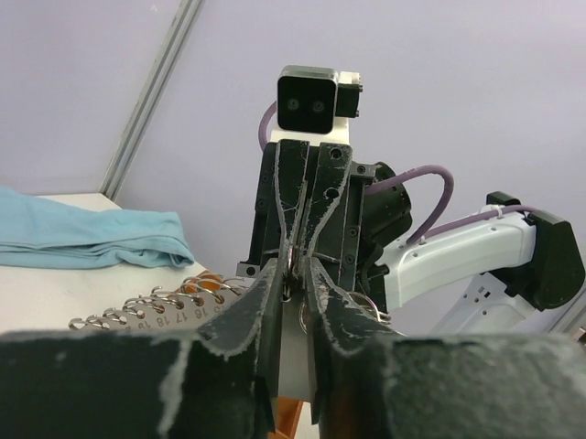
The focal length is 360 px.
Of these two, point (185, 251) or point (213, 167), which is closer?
point (185, 251)

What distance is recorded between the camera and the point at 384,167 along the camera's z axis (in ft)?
1.03

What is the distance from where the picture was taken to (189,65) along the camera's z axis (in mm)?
837

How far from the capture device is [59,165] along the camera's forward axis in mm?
755

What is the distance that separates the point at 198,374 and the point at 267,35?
860mm

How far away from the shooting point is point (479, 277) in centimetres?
44.7

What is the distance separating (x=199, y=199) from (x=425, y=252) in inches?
24.85

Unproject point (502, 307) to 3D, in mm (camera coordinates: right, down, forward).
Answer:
(240, 105, 417)

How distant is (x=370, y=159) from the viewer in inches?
30.00

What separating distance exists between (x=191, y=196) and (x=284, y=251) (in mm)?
750

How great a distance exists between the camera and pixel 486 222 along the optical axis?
1.280ft

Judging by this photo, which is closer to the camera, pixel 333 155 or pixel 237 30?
pixel 333 155

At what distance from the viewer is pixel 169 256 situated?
0.72 metres

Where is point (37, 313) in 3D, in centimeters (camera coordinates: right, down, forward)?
(-34.4, 12.5, 46.7)

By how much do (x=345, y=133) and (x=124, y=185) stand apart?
0.81 m

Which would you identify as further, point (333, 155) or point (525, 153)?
point (525, 153)

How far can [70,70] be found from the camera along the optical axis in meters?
0.66

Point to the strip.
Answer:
[151, 308]
